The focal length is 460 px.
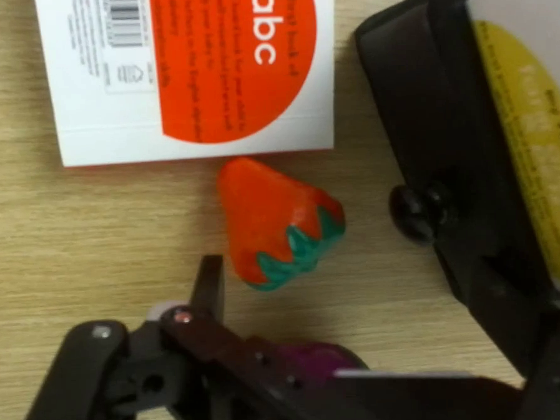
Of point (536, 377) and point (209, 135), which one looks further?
point (209, 135)

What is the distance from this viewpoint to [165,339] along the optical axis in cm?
10.8

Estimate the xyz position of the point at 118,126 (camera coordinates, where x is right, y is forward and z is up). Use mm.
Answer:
(-57, 160, 29)

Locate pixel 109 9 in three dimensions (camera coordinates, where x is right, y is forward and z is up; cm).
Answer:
(-5.6, 15.0, 6.6)

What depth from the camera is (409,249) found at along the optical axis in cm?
20.5

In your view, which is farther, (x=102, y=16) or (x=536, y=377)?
(x=102, y=16)

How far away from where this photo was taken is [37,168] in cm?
16.9

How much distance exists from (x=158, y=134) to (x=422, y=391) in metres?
0.119

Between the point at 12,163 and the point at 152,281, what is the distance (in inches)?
2.71

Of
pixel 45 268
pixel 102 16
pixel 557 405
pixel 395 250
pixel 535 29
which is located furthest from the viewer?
pixel 395 250

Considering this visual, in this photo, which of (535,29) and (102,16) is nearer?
(535,29)

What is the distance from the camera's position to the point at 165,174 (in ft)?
0.586

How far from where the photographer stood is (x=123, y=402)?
0.357 feet

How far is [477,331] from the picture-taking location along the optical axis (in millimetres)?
221

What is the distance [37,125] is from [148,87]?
0.046 meters

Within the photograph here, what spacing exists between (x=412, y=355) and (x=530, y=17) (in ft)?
0.520

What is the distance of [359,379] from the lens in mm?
96

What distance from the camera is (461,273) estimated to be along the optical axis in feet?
0.588

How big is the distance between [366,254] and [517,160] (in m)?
0.086

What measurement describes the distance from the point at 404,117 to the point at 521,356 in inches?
3.31

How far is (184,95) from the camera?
16.1 cm

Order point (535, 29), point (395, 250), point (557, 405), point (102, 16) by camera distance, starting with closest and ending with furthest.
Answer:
1. point (557, 405)
2. point (535, 29)
3. point (102, 16)
4. point (395, 250)

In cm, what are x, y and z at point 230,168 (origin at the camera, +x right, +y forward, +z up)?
(-1.9, 16.9, 1.5)
